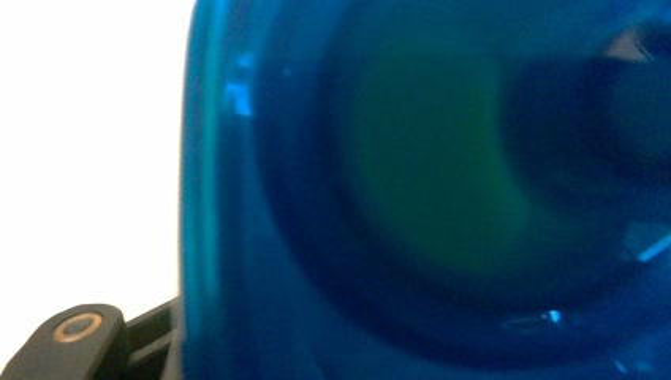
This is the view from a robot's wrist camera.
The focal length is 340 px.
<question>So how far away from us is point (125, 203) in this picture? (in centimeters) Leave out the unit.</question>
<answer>20</answer>
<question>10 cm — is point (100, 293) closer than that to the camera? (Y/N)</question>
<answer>N.</answer>
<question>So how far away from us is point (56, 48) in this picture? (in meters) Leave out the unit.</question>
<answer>0.21</answer>
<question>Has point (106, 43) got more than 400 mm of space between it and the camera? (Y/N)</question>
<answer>N.</answer>
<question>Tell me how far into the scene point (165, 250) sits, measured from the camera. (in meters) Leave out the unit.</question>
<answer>0.19</answer>
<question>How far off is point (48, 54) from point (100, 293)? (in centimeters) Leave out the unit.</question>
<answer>15</answer>
